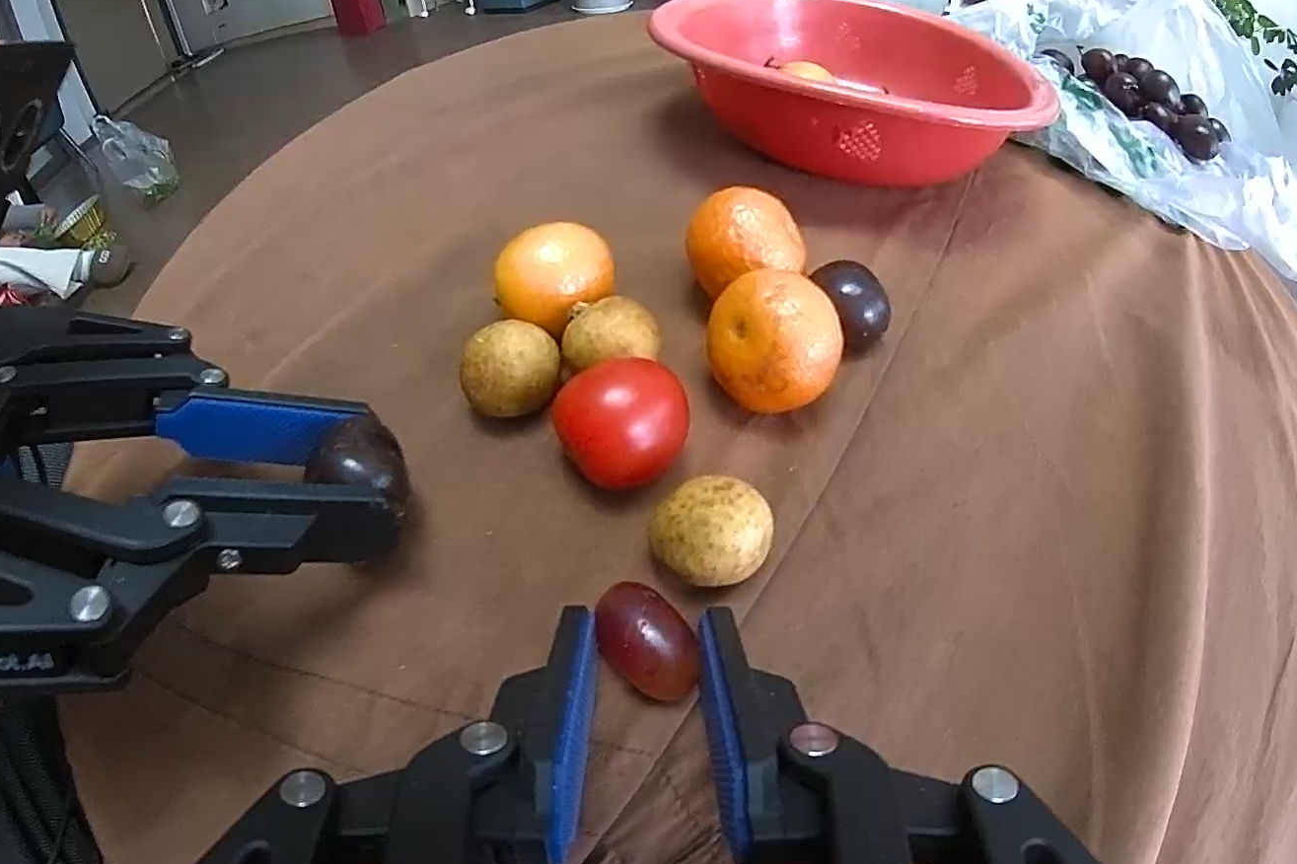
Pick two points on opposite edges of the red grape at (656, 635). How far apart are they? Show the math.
True size ≈ 1.9 cm
Edges: (617, 675), (679, 612)
Size in pixels = sqrt((679 - 617)^2 + (675 - 612)^2) = 88 px
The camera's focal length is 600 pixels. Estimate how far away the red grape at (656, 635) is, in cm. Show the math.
Distance from the camera = focal length * true size / size in pixels = 600 * 1.9 / 88 = 13.0 cm
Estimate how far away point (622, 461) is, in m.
0.14
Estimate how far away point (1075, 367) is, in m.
0.17
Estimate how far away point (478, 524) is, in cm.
15.1
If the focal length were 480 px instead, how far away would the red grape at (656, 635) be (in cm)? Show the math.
Distance from the camera = focal length * true size / size in pixels = 480 * 1.9 / 88 = 10.4 cm
